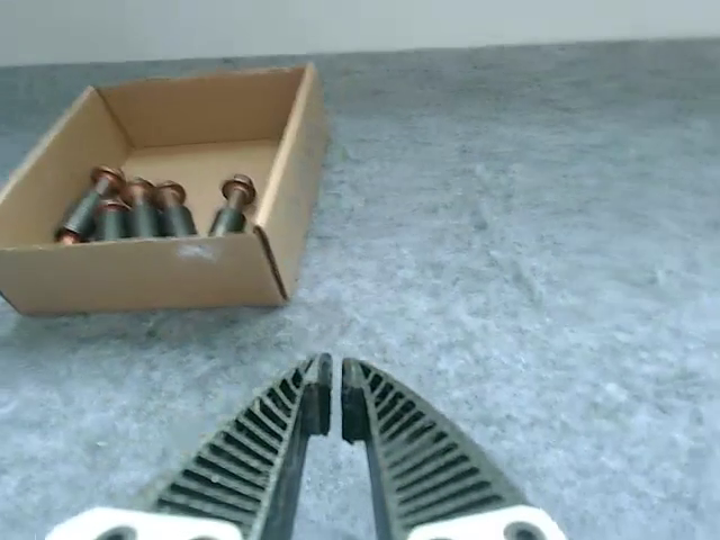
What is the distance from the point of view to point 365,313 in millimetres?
244

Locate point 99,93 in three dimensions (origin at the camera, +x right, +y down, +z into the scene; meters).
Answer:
(-0.176, -0.114, 0.328)

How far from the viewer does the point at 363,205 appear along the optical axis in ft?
0.98

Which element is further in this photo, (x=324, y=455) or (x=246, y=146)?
(x=246, y=146)

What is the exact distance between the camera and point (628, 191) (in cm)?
27.7

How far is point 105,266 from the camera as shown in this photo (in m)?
0.24

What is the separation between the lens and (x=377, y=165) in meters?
0.32

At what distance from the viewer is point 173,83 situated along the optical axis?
1.042ft

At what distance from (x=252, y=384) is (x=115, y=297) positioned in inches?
3.58

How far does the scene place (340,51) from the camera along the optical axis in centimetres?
43.2

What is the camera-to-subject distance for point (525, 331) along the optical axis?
22.6 centimetres

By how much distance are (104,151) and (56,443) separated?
0.20 metres

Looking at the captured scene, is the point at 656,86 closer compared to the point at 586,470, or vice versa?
the point at 586,470

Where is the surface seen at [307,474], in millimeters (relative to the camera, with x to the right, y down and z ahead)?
(-25, 78, 195)

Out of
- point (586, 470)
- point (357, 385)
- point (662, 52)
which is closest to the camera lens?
point (357, 385)

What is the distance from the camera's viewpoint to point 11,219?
270 mm

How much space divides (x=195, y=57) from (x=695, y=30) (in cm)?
40.8

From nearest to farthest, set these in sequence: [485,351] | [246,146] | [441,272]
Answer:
[485,351] → [441,272] → [246,146]

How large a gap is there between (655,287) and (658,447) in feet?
0.26

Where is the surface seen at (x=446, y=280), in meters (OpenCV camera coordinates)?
(0.037, 0.005, 0.251)

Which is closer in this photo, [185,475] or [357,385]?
[185,475]

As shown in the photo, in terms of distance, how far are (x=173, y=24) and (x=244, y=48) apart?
0.209ft

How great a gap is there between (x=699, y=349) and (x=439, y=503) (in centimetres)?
17.8
